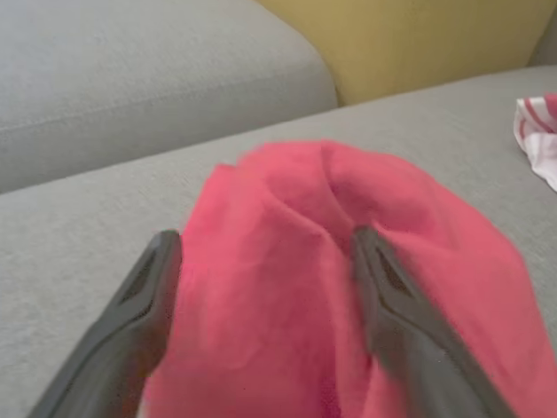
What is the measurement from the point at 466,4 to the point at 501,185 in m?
0.315

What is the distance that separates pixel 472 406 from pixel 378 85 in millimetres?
552

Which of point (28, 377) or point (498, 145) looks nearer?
point (28, 377)

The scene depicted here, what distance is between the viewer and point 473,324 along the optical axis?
0.295ft

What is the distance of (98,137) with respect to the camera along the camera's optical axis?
414 millimetres

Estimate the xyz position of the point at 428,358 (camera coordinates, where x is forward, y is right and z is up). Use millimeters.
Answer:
(71, 24, -24)

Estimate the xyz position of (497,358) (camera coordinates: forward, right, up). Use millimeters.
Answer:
(87, 44, -30)

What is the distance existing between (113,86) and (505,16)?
48.7 centimetres

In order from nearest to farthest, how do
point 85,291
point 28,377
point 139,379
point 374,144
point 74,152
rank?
point 139,379
point 28,377
point 85,291
point 374,144
point 74,152

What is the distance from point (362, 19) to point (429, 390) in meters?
0.551

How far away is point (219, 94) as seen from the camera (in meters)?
0.470

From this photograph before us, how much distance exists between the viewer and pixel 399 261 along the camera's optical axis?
91mm

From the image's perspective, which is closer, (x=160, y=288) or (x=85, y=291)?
(x=160, y=288)

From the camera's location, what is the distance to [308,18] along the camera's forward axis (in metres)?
0.623

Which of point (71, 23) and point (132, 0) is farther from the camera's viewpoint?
point (132, 0)

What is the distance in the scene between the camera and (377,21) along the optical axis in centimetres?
52.8

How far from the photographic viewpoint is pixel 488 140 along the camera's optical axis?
0.345 metres

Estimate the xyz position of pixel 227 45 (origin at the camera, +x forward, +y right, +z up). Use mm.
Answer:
(500, -59, 190)

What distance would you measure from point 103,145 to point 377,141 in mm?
261

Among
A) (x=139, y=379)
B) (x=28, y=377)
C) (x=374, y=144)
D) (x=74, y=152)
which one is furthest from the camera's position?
(x=74, y=152)

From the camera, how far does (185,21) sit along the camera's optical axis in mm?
518

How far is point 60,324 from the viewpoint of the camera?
19.2 centimetres

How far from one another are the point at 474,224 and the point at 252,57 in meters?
0.444
